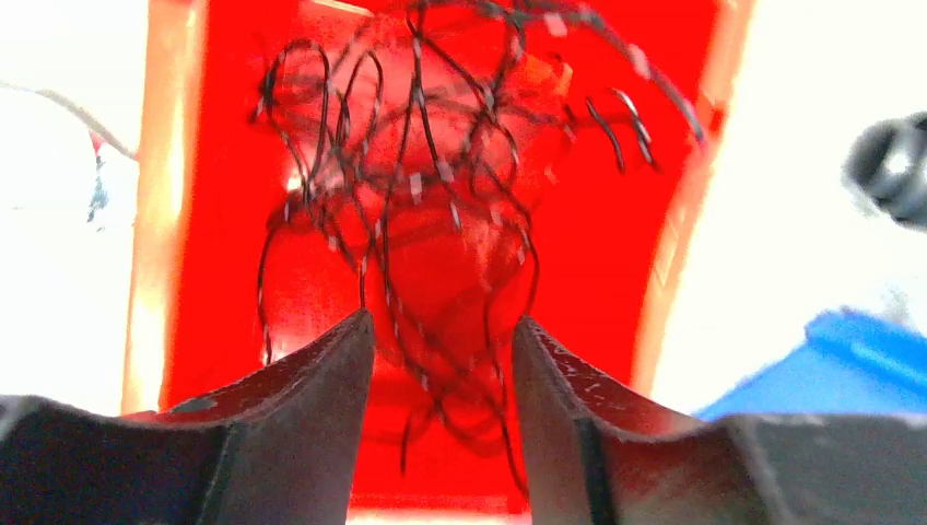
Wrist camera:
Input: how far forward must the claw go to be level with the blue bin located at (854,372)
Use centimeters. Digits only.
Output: 2.1
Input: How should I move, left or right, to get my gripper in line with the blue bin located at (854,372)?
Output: right
